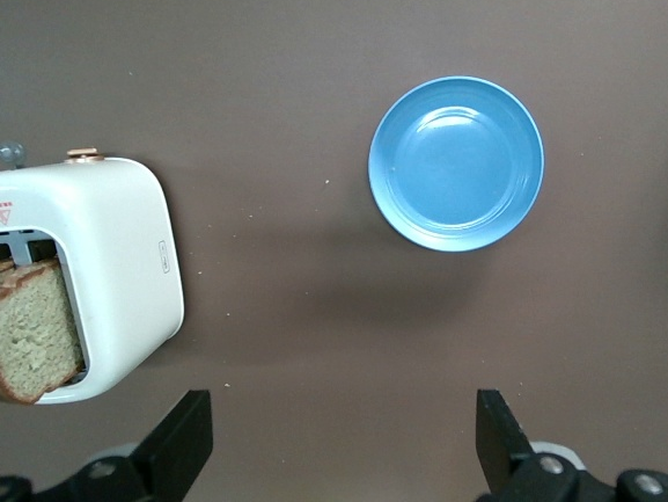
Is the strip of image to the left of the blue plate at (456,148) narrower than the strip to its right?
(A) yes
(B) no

(B) no

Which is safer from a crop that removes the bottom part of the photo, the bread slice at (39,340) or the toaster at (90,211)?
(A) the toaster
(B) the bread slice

(A) the toaster

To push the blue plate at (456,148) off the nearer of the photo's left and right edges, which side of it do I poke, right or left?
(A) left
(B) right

(A) left

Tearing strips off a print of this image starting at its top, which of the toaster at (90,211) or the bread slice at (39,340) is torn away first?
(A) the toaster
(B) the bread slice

(A) the toaster

